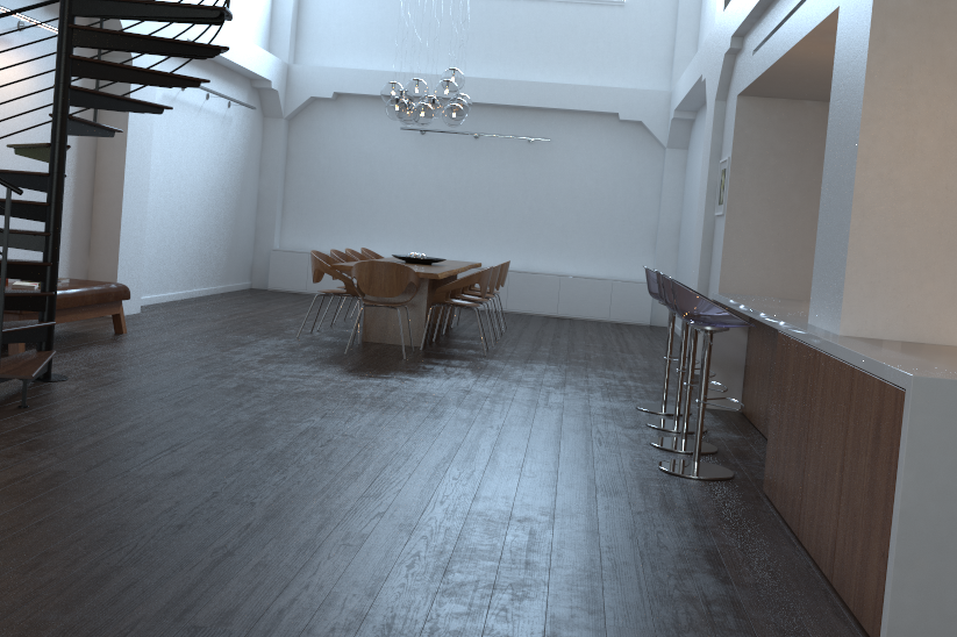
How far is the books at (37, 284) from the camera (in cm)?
809.3
